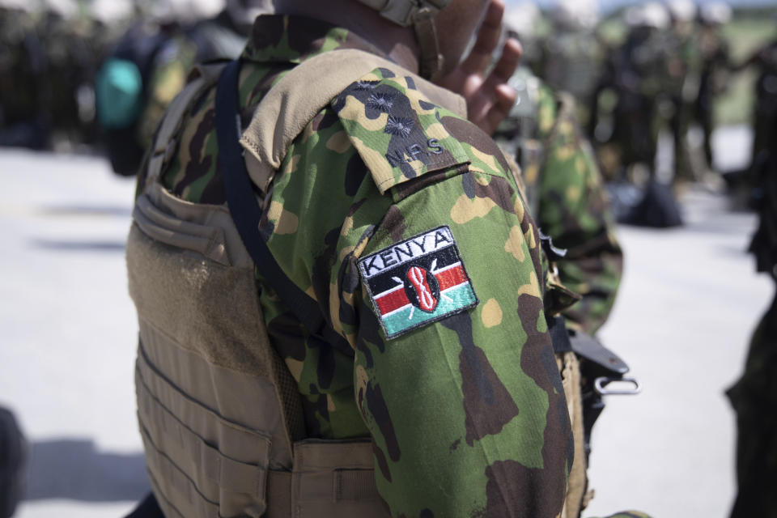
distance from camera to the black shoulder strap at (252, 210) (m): 0.998
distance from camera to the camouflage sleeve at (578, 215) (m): 1.694
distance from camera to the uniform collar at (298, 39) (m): 1.062
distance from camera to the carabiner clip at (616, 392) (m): 1.188
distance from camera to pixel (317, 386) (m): 0.998
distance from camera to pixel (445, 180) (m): 0.927
